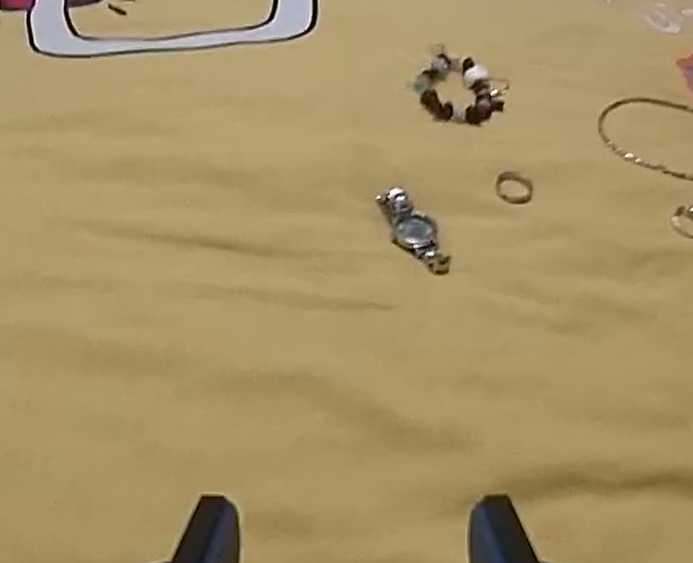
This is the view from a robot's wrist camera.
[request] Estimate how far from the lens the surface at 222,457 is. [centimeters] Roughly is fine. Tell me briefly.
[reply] Somewhere near 24 centimeters.
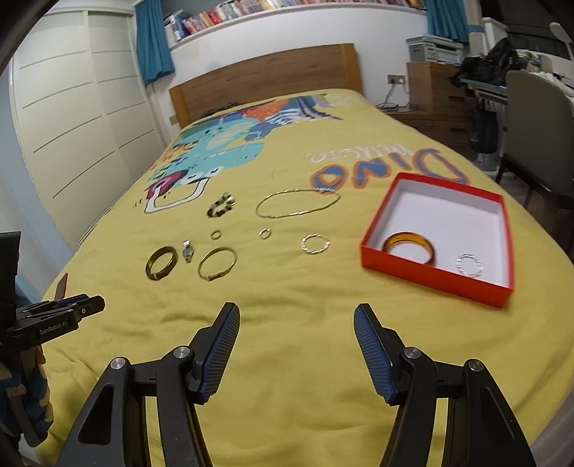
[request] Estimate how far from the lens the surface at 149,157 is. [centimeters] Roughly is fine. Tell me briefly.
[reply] Somewhere near 167 centimeters.
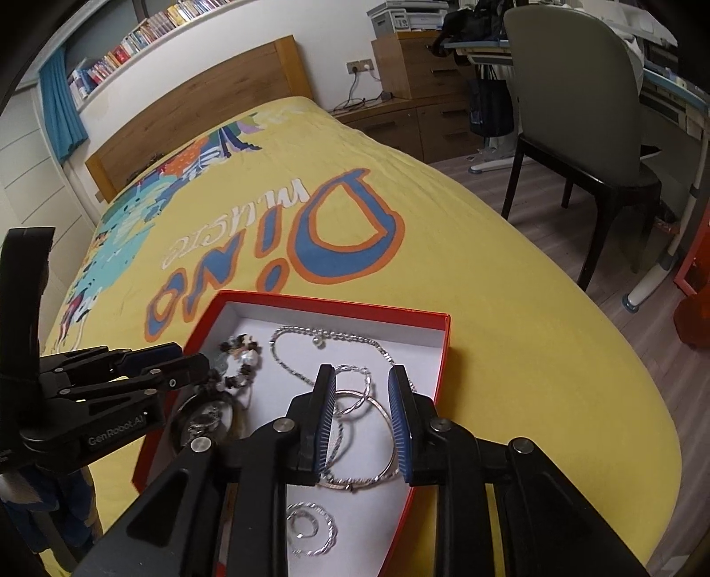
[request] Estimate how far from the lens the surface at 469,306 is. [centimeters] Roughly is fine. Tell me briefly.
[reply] Somewhere near 20 centimeters.
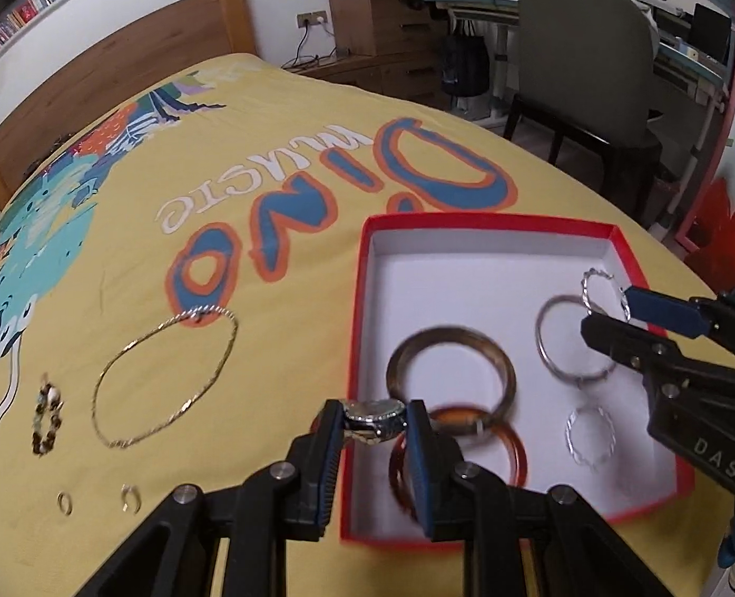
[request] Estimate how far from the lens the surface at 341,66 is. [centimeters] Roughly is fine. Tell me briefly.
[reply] Somewhere near 121 centimeters.
